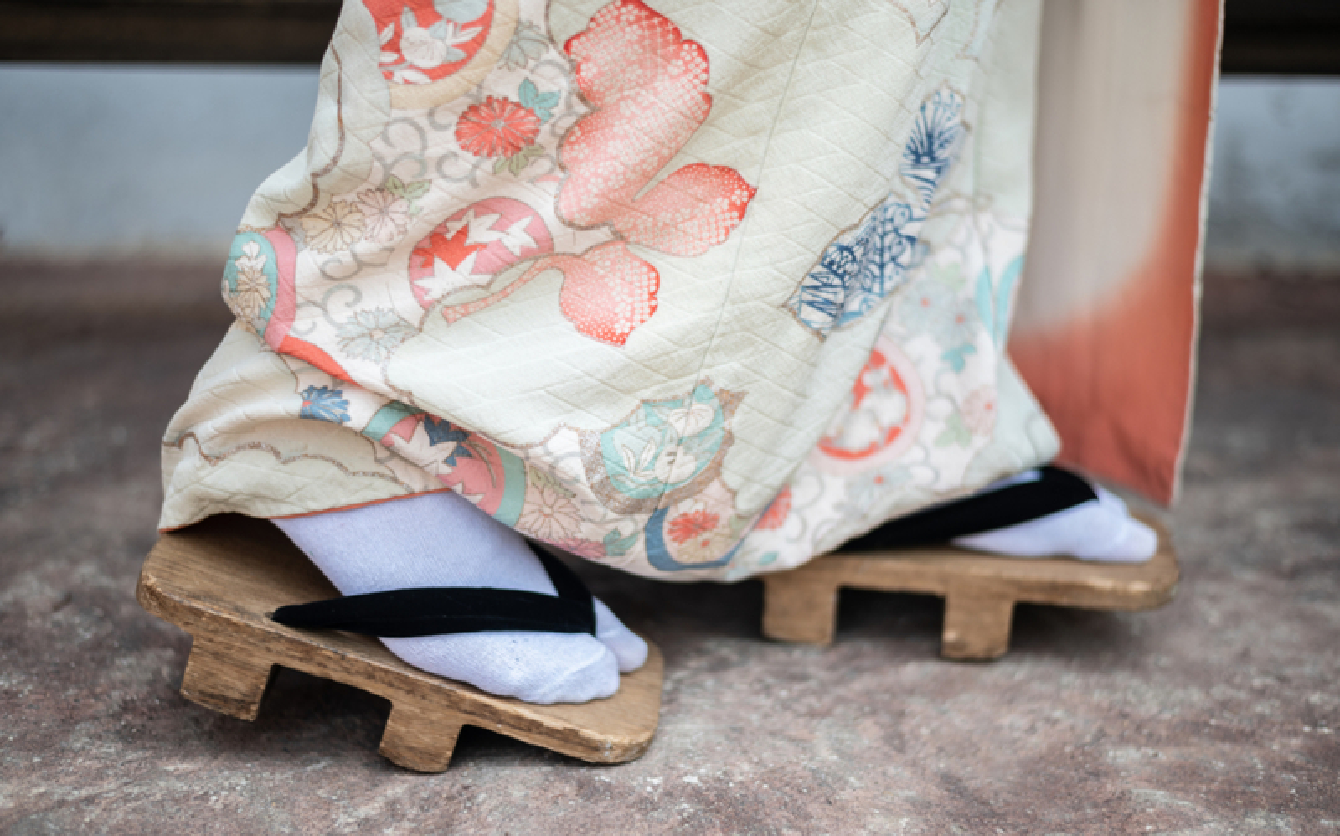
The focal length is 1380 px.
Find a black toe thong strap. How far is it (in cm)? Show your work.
Position in the image: (454, 608)
Endpoints: (273, 619), (592, 602)
Apparent size = √((592 − 273)² + (619 − 602)²) = 319 px
Physical size ≈ 13.4 cm
Distance from the camera = focal length × physical size ÷ apparent size = 1380 × 13.4 ÷ 319 = 58.0 cm
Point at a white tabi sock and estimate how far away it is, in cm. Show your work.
Position in the image: (464, 562)
Endpoints: (273, 521), (615, 682)
Apparent size = √((615 − 273)² + (682 − 521)²) = 378 px
Physical size ≈ 16.3 cm
Distance from the camera = focal length × physical size ÷ apparent size = 1380 × 16.3 ÷ 378 = 59.5 cm
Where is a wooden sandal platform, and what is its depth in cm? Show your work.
Position in the image: (422, 706)
Endpoints: (141, 580), (644, 751)
Apparent size = √((644 − 141)² + (751 − 580)²) = 531 px
Physical size ≈ 22.2 cm
Distance from the camera = focal length × physical size ÷ apparent size = 1380 × 22.2 ÷ 531 = 57.7 cm
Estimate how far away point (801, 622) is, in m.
0.71
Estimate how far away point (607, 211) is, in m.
0.57
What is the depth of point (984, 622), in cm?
69.4
